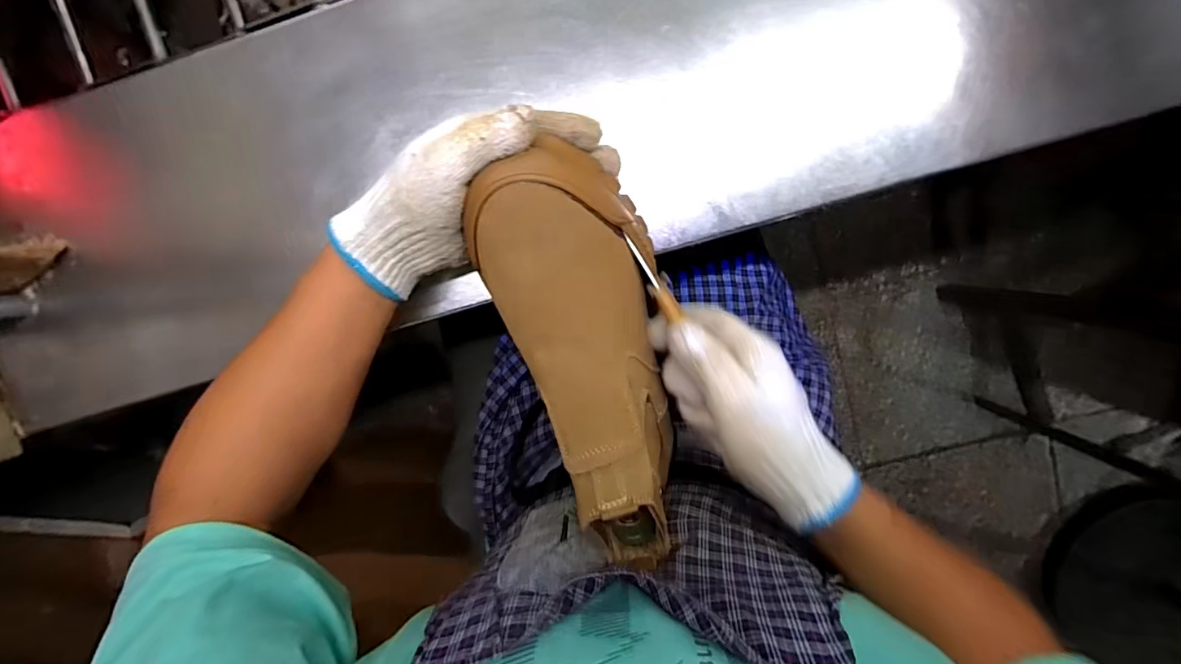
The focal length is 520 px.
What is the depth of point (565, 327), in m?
0.290
